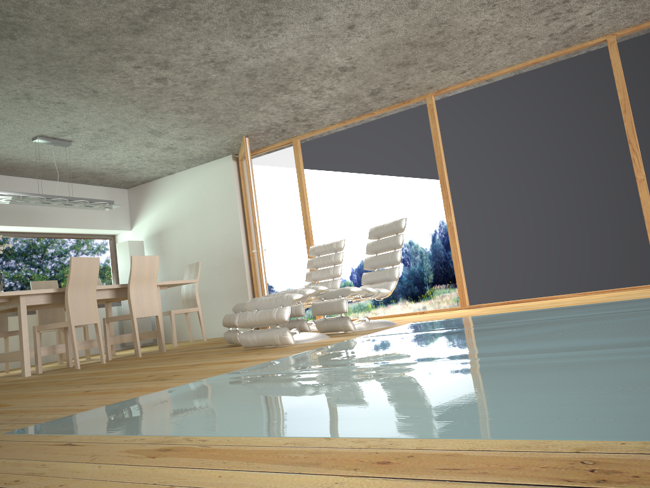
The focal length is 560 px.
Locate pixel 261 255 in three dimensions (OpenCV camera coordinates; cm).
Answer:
(-77, 35, 678)

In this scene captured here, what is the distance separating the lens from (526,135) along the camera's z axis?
5.83 metres

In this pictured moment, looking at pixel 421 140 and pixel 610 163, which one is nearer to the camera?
pixel 610 163

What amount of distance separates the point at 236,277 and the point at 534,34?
467 centimetres

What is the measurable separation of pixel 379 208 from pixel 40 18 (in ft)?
13.3

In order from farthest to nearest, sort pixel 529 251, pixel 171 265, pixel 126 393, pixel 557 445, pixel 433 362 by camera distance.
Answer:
pixel 171 265
pixel 529 251
pixel 126 393
pixel 433 362
pixel 557 445

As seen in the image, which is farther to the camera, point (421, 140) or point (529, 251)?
point (421, 140)

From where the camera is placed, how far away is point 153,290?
5957mm

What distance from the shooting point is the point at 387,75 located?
5698 millimetres

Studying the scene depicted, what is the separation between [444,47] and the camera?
5213mm

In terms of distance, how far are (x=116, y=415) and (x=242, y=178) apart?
5.77 metres

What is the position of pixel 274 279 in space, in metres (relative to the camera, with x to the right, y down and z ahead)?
(-2.13, 2.20, 23.77)

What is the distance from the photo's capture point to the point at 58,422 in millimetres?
2066

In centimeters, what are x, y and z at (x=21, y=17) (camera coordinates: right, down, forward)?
(-204, -141, 378)

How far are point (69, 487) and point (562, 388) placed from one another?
1.18 m

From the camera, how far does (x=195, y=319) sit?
8.00 metres

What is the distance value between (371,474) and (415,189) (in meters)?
5.64

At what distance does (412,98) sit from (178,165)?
11.3ft

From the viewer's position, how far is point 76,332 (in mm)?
7699

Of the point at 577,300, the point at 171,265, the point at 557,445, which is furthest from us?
the point at 171,265

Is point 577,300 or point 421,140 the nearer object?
point 577,300

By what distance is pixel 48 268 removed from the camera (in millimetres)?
7983

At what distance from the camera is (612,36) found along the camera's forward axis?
5.42m
